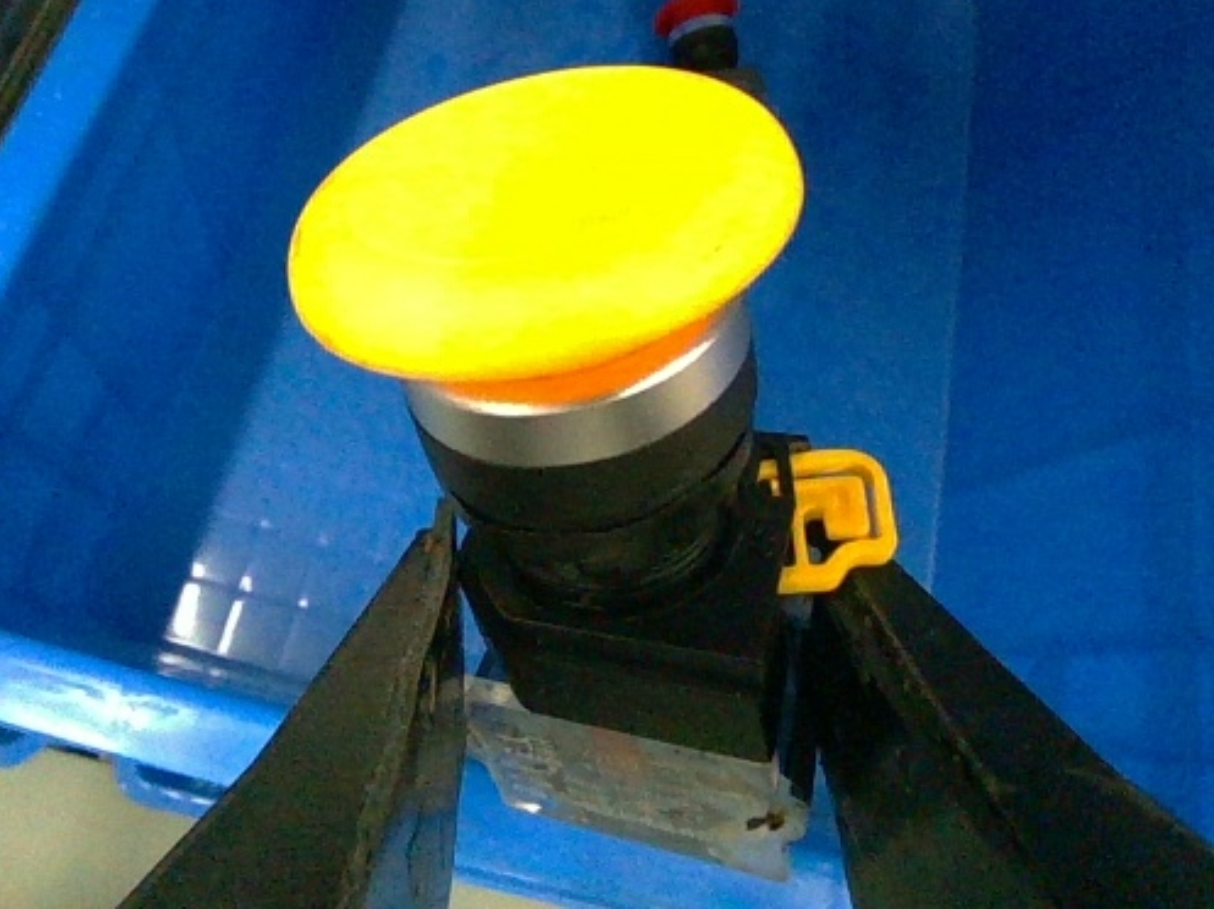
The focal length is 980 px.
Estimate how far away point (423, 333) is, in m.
0.07
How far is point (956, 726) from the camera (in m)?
0.07
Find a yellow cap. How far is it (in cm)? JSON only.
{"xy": [548, 223], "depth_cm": 7.0}
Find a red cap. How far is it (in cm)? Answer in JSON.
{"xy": [694, 3], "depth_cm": 44.0}
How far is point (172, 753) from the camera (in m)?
0.17
